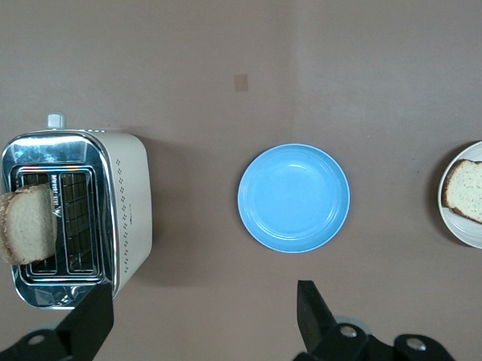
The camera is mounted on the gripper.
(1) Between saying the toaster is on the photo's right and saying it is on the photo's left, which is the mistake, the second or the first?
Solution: the first
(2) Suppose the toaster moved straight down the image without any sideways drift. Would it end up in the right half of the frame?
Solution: no
